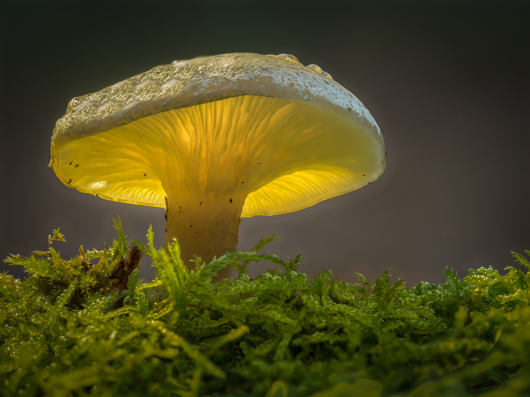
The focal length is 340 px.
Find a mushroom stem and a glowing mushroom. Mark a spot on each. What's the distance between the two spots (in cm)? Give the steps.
Mushroom stem: pixel (203, 224), depth ~ 5.1 cm
Glowing mushroom: pixel (220, 143), depth ~ 5.0 cm
Gap across the image ~ 1.2 cm
Depth gap = 5.1 - 5.0 = 0.1 cm
Total distance = sqrt(gap across the image**2 + depth gap**2) = sqrt(1.2**2 + 0.1**2) = 1.2 cm
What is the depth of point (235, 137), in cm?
5.0
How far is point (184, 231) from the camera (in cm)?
5.1
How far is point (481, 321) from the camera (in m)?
0.02
